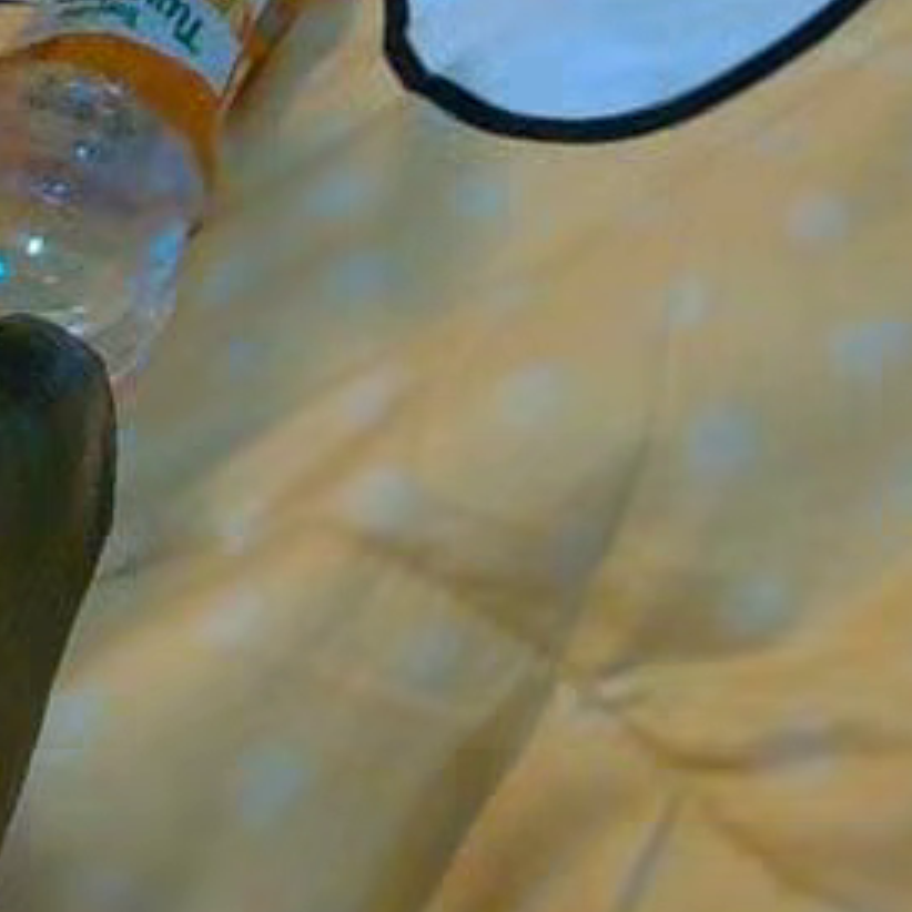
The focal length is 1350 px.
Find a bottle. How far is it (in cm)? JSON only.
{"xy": [68, 204], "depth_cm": 27.0}
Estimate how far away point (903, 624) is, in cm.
20.2
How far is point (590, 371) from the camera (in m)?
0.24
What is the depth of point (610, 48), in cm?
29.3
